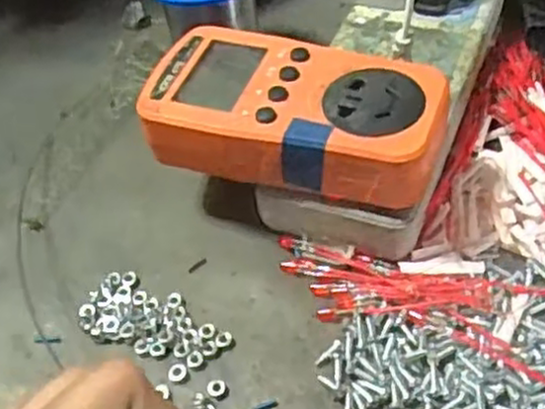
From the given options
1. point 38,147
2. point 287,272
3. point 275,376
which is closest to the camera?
point 275,376

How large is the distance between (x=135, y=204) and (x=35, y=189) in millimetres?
58

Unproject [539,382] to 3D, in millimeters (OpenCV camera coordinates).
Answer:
(105, 70, 291)

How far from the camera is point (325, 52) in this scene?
347mm

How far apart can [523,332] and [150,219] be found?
0.19m

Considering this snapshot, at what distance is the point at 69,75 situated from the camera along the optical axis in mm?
478

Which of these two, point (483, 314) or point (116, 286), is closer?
point (483, 314)

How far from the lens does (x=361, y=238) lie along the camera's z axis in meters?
0.34

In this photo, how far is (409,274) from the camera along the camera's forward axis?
0.33 metres

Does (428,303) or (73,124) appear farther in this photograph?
(73,124)

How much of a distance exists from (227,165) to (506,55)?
0.669 ft

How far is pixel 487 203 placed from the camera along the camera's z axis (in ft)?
1.14

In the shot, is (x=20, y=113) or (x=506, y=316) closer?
(x=506, y=316)

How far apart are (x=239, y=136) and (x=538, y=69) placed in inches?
7.91

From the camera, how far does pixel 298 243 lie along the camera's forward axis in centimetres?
35.3

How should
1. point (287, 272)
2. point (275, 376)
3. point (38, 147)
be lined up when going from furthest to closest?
point (38, 147)
point (287, 272)
point (275, 376)

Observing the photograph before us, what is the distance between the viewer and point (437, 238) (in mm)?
339

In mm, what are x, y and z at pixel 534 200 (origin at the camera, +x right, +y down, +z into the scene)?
(123, -2, 350)

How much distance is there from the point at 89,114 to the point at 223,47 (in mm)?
120

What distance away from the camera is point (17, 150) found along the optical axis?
42.8 centimetres

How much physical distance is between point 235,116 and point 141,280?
91mm

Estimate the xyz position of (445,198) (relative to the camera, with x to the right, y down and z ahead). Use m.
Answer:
(0.083, -0.003, 0.357)

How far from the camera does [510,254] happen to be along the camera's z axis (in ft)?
1.10
